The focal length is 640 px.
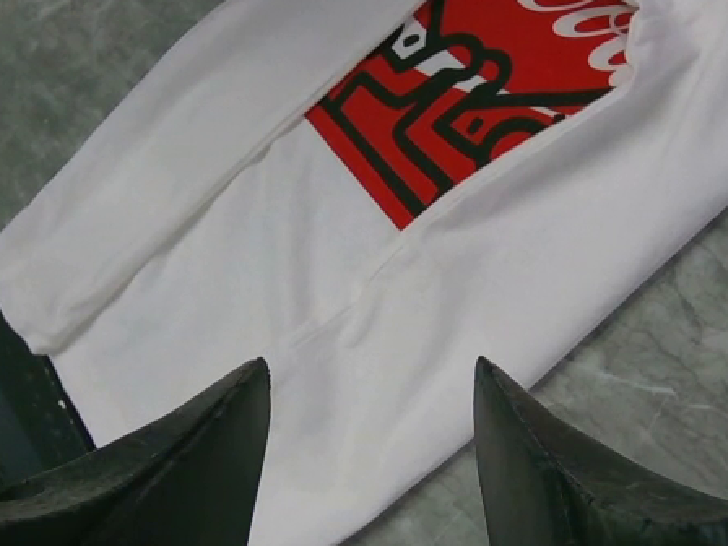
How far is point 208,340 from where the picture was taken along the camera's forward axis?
0.357 metres

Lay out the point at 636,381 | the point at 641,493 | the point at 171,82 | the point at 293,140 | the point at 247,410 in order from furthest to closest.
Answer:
the point at 171,82
the point at 293,140
the point at 636,381
the point at 247,410
the point at 641,493

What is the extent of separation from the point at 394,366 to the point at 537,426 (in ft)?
0.689

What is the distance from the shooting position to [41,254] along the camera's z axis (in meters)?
0.409

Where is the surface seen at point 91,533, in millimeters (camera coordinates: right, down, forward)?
(-27, 26, 63)

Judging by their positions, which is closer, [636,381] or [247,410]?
[247,410]

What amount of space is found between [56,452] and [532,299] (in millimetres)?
296

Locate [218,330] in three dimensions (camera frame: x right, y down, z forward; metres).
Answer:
(-0.080, 0.032, 0.356)

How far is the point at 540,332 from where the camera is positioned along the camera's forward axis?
0.285m

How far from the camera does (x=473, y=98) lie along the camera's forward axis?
12.62 inches

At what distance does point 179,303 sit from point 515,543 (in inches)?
12.03

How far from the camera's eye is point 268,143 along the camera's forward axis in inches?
14.29

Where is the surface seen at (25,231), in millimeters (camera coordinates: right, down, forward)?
(-217, -26, 418)

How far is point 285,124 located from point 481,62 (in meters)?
0.112

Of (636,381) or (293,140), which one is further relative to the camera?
(293,140)

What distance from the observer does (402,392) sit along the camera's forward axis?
30.4cm

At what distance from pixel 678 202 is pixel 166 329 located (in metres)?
0.276

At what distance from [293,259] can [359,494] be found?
126mm

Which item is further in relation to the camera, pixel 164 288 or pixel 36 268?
pixel 36 268

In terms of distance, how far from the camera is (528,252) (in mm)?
294

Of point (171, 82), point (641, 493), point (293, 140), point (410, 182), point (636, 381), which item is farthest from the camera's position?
point (171, 82)

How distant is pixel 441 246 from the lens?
0.309 meters

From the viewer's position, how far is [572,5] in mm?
309
